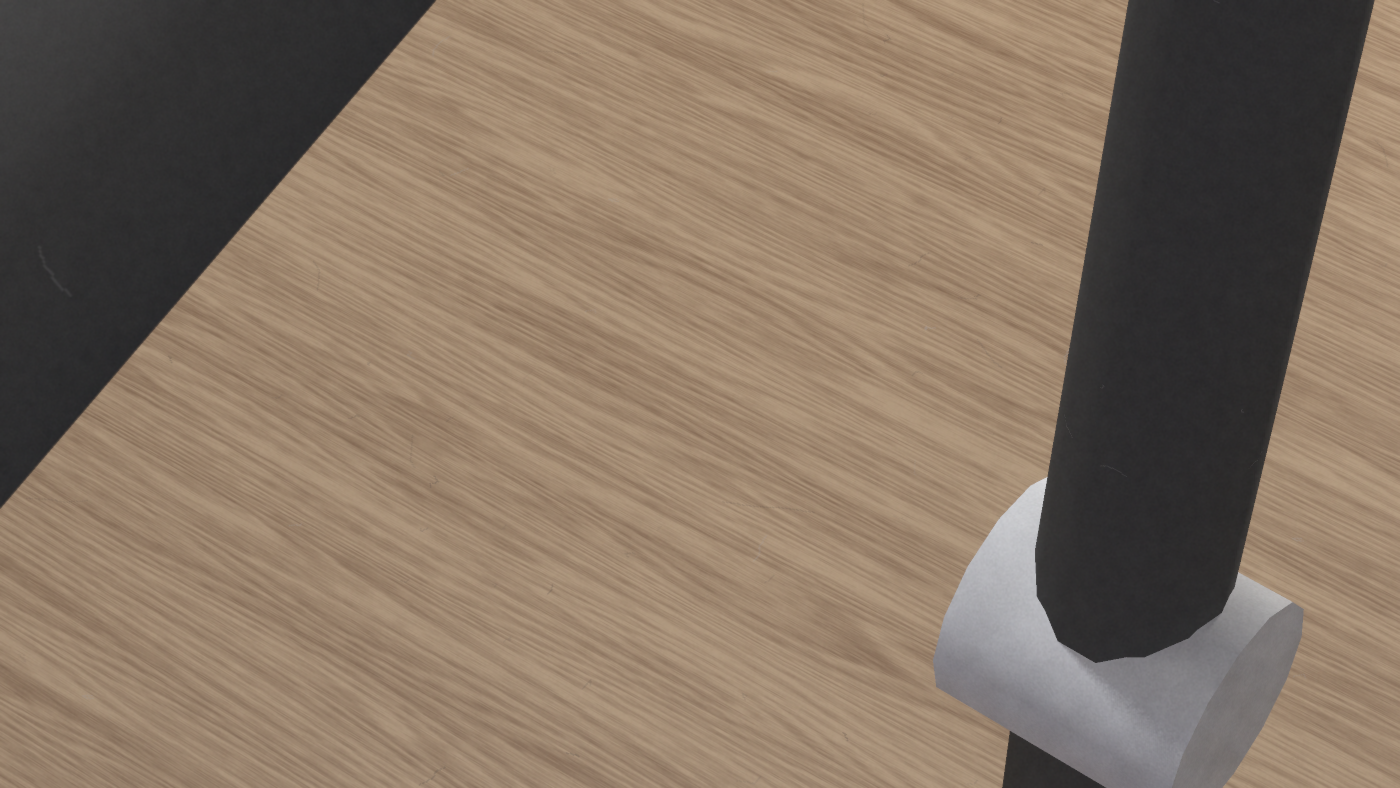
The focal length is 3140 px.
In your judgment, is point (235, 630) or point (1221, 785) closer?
point (1221, 785)

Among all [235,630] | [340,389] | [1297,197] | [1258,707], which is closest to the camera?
[1297,197]

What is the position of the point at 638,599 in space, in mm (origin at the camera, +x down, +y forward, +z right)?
(67, 1019, -20)

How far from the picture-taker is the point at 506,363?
1091 millimetres

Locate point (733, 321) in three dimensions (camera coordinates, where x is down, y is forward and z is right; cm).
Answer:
(-2.6, 110.6, 1.2)

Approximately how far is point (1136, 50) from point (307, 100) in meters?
0.341

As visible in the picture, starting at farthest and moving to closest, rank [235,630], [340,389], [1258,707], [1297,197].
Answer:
[340,389] → [235,630] → [1258,707] → [1297,197]

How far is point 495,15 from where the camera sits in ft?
4.000

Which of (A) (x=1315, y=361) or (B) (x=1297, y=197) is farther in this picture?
(A) (x=1315, y=361)

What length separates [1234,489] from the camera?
739 mm

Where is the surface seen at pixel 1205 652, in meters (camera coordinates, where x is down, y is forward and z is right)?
(0.063, 0.769, 0.124)

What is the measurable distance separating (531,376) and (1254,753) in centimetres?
28.2

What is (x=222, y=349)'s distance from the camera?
1.095 meters

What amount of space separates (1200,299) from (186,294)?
515 mm

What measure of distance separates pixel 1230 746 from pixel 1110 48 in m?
0.463

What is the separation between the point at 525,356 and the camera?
43.06 inches

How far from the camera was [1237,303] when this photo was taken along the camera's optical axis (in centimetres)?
69.1

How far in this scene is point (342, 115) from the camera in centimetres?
117.9

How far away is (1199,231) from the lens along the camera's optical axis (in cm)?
67.7

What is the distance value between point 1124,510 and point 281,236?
475 millimetres

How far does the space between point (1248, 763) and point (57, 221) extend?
700 millimetres

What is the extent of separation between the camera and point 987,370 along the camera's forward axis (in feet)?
3.580
